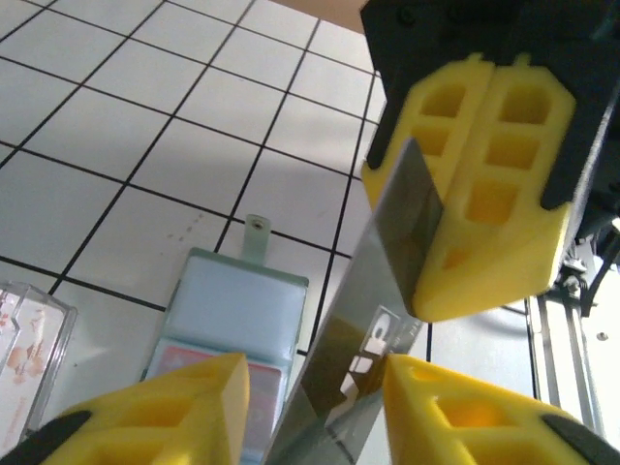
What's the camera's distance to the spot at pixel x=436, y=165? (in centimeters) 9.7
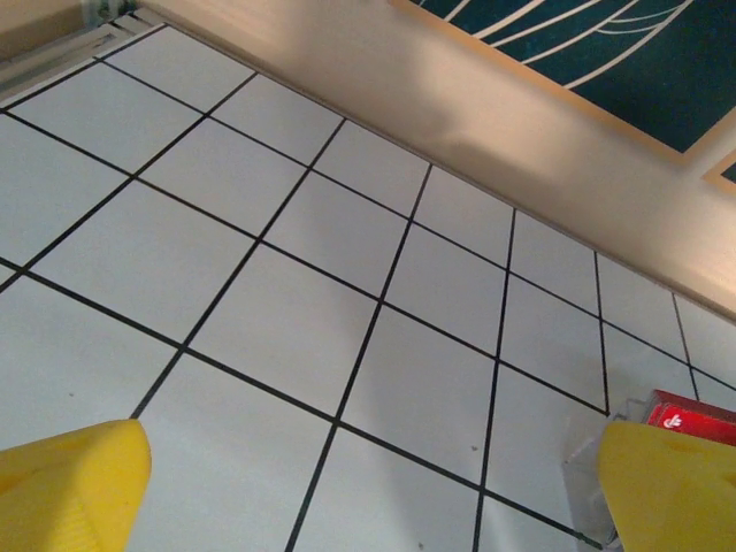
What's the camera's distance to the spot at pixel x=324, y=222? (in centimeters) 36.5
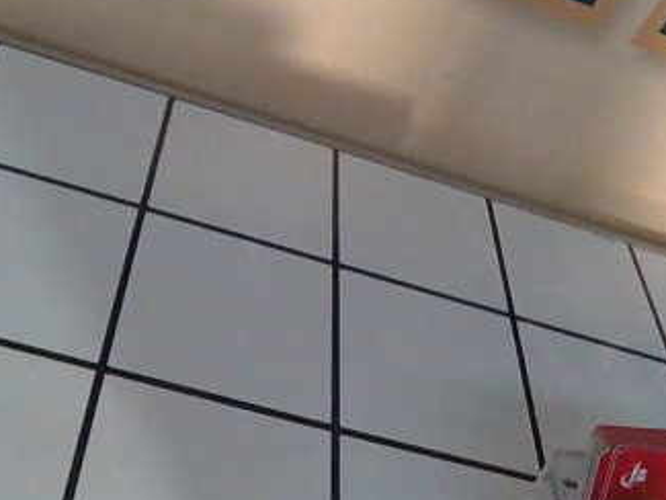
What's the camera's distance to the spot at pixel x=113, y=199? (in centimeters) 38.2
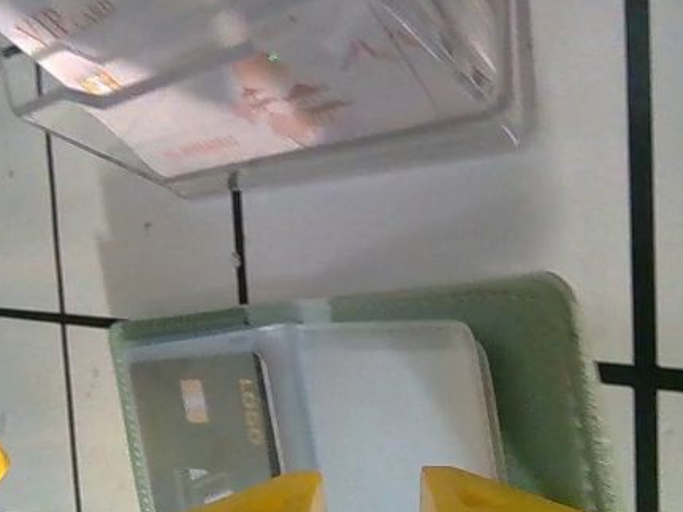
What's the camera's distance to the spot at pixel x=606, y=270? (in centimeters) 10.7
